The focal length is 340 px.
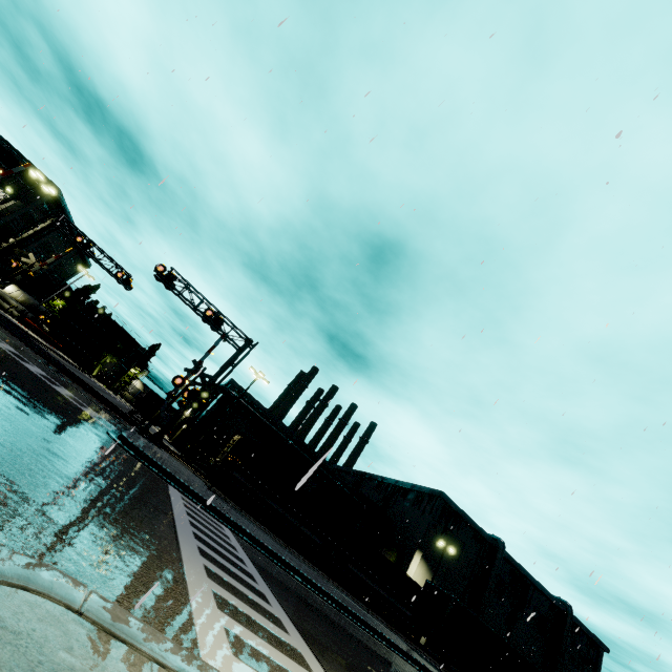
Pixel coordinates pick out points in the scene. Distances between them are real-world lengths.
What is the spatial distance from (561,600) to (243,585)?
68.1 m

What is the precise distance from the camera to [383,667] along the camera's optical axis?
964 cm

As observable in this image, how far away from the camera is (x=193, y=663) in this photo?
231 centimetres

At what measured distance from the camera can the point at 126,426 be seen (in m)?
20.3

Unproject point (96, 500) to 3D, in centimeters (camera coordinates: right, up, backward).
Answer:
(-354, -243, -496)

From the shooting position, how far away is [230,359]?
23.4 meters

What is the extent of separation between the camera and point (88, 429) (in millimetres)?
10039

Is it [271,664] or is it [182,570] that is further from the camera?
[182,570]

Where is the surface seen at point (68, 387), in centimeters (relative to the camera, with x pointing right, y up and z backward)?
(-1364, -265, -1716)

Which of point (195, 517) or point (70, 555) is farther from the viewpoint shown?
point (195, 517)

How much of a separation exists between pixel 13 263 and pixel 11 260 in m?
0.22

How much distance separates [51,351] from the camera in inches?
1746

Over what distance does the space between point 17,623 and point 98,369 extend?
92739mm

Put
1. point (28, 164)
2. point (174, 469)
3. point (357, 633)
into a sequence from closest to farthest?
point (357, 633)
point (174, 469)
point (28, 164)

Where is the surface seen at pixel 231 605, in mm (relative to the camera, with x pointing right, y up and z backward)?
(-1579, -4070, -5078)

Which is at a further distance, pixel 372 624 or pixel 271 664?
pixel 372 624

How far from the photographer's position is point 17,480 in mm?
3715

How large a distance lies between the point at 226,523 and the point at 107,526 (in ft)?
31.5

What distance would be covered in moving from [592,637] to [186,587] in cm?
7686

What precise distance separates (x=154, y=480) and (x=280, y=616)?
6061 millimetres

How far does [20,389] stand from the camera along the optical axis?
27.1 feet

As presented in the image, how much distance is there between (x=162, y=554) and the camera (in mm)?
4887

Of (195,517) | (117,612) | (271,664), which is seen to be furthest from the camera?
(195,517)
